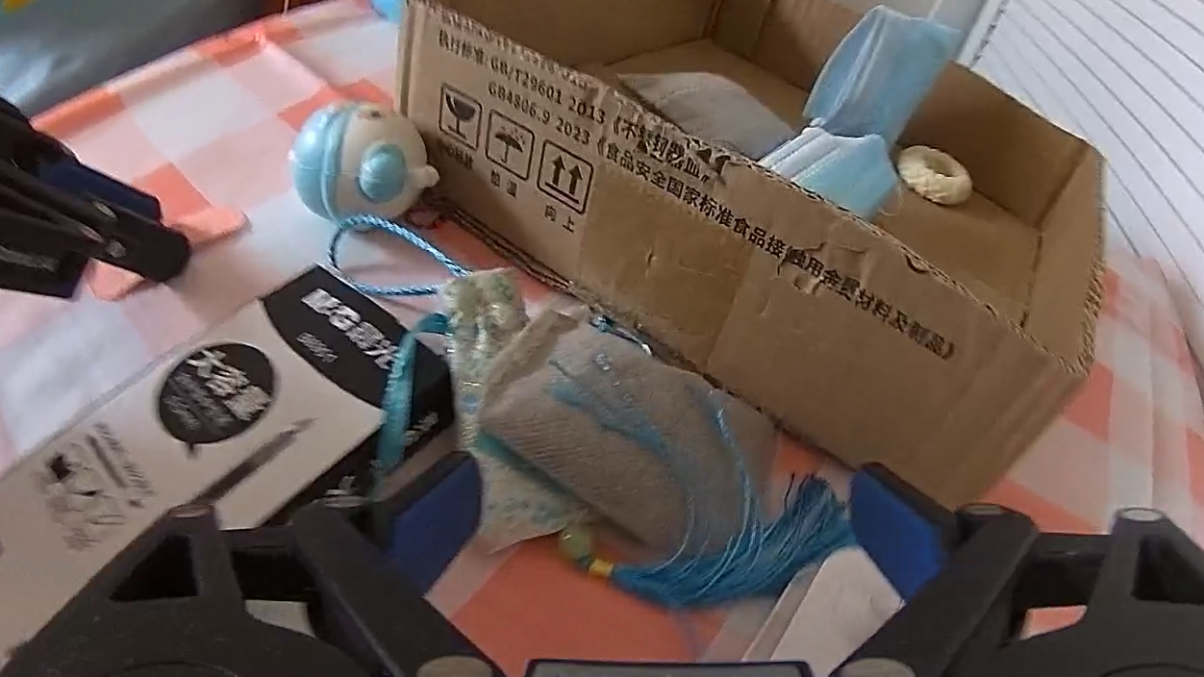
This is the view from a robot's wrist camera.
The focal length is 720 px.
1. Swiping on a touchscreen showing this image from the grey cloth pouch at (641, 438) straight over to the cream scrunchie, would the swipe go left or right?
Right
2. If the arm swaps the places of the cream scrunchie and the grey cloth pouch, which way does the cream scrunchie travel in the image, right or left?
Left
3. If you ran a tape measure from the lens to each object, which of the grey cloth pouch or the cream scrunchie would give the smaller reading?
The grey cloth pouch
4. Suppose a depth sensor read the cream scrunchie as exactly as far away as the grey cloth pouch, and the reading for the grey cloth pouch was accurate. Was the reading for the cream scrunchie too high or too low?
Too low
